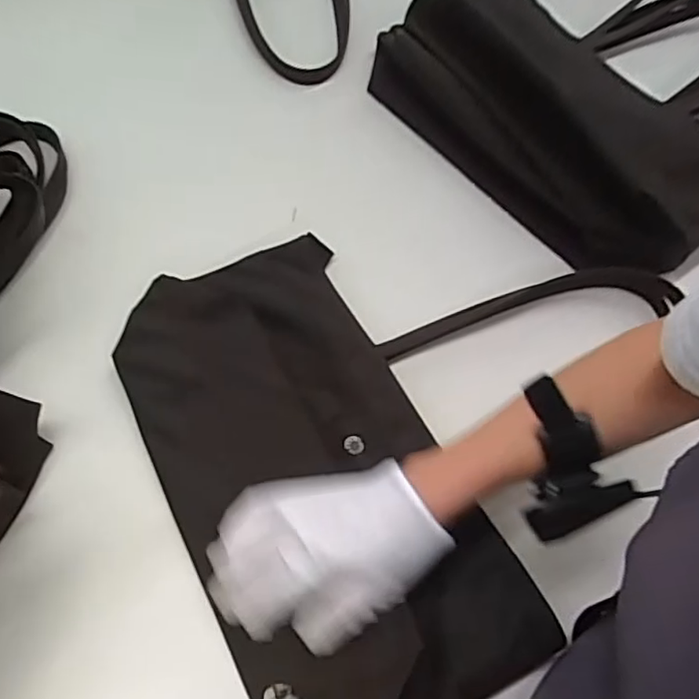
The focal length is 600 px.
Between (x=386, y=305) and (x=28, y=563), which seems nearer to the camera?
(x=28, y=563)

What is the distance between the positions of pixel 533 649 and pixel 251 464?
24.8 cm

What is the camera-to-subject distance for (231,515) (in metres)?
0.44

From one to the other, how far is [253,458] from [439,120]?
1.333ft

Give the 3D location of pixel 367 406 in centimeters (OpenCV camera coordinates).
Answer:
(1.2, 5.1, 50.3)

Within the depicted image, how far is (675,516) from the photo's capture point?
278 millimetres

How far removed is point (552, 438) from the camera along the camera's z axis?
420mm

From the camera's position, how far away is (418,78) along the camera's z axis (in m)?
0.67

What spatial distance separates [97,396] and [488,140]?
456 mm

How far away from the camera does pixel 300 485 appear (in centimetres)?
44.9

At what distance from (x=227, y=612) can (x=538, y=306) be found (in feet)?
1.33

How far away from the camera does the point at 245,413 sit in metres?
0.48

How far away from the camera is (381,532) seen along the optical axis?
410 millimetres

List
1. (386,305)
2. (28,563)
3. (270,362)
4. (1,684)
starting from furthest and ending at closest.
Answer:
1. (386,305)
2. (270,362)
3. (28,563)
4. (1,684)

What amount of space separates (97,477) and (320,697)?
0.23m

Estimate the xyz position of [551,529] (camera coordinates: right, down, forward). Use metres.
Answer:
(0.135, 0.128, 0.426)

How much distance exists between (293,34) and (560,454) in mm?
722

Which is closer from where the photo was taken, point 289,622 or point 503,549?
point 289,622

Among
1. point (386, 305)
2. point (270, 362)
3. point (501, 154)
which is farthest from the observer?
point (501, 154)

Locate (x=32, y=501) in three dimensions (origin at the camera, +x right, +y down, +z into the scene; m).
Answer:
(-0.249, 0.120, 0.422)

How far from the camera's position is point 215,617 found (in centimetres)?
40.8

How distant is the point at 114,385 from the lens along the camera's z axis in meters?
0.48

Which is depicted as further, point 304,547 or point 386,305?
point 386,305
